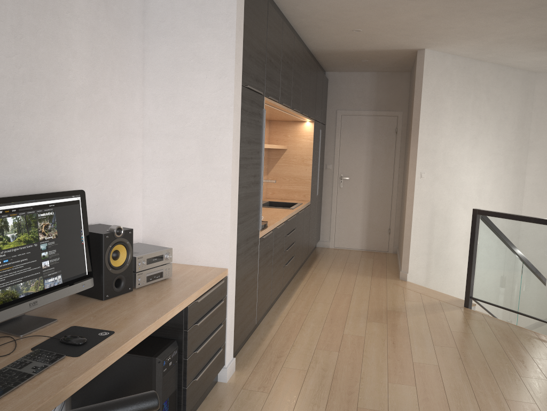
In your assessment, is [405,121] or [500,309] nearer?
[500,309]

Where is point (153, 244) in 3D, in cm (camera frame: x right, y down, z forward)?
(-78, 25, 308)

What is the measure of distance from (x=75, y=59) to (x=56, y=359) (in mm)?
1442

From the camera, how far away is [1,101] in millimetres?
1899

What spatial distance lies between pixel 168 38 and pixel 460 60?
4.07m

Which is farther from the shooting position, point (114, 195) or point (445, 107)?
point (445, 107)

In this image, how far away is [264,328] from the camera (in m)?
4.01

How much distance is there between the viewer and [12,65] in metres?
1.94

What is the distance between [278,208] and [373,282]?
1443 millimetres

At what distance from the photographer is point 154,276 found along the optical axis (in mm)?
2587

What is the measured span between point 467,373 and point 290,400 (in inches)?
52.5

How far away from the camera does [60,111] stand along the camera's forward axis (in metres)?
2.24

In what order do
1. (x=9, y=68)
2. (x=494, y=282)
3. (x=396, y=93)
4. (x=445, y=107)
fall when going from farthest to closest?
(x=396, y=93) → (x=445, y=107) → (x=494, y=282) → (x=9, y=68)

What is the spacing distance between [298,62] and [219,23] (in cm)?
207

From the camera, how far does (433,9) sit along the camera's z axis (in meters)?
3.92

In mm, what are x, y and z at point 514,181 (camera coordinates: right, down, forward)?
(3344, -338, 6583)

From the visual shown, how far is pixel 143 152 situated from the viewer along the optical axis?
3.03m

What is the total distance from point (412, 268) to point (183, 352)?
12.8 ft

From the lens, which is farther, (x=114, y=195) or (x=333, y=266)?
(x=333, y=266)

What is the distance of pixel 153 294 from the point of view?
2406 millimetres

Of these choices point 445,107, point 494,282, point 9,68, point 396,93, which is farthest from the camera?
point 396,93

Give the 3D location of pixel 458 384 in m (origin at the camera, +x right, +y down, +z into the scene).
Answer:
(1.23, 1.19, 3.16)

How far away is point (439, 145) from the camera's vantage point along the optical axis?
5.68 meters
